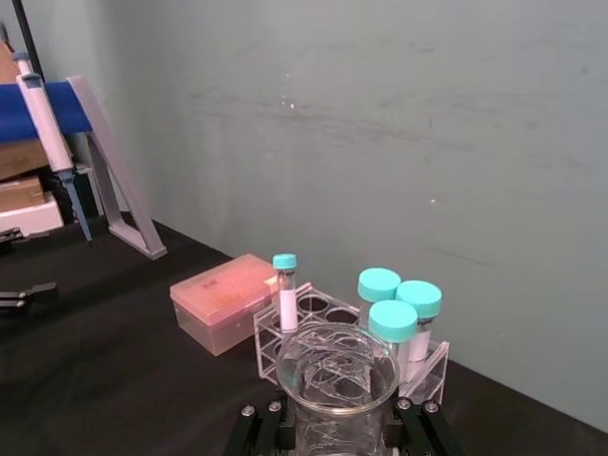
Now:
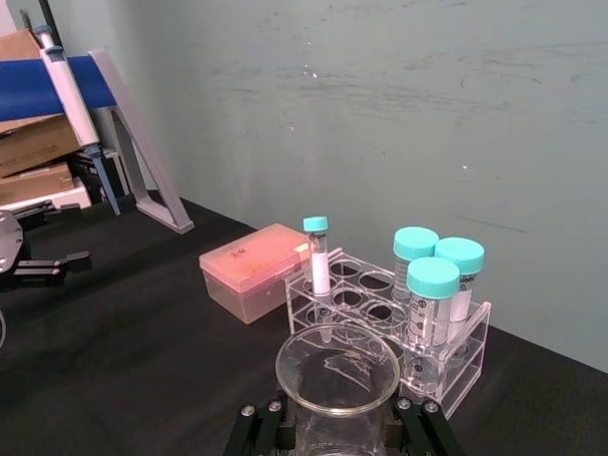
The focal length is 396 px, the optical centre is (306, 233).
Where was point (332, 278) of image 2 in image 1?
[299, 313]
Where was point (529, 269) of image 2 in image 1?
[492, 300]
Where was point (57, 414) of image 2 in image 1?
[13, 453]
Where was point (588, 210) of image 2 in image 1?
[545, 247]
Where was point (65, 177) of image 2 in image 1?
[36, 192]
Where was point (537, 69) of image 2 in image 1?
[498, 115]
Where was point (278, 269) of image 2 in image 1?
[248, 301]
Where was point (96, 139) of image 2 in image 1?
[70, 163]
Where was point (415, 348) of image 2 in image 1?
hidden
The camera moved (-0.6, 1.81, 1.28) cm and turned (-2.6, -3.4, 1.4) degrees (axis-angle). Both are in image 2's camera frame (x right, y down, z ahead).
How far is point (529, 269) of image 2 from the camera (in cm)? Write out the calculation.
Match in image 1: (492, 300)
Lens distortion: small
Corrected for the turn = (492, 300) rotated by (2.6, 3.4, -1.4) degrees = (522, 278)
Parallax in y = 278 - 269 = 9 px, too small to triangulate
Depth ~ 63.5 cm
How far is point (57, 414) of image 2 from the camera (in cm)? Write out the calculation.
Match in image 1: (13, 453)
Lens distortion: small
Corrected for the turn = (13, 453) rotated by (2.6, 3.4, -1.4) degrees = (59, 428)
Parallax in y = 428 - 414 = 14 px
Pixels from centre = 428 - 233 = 195 px
Depth = (focal length * move down - pixels from centre * move ahead) / parallax = (396 * 1.81 - 195 * 1.28) / 14 = (716.76 - 249.6) / 14 = 467.16 / 14 = 33.4 cm
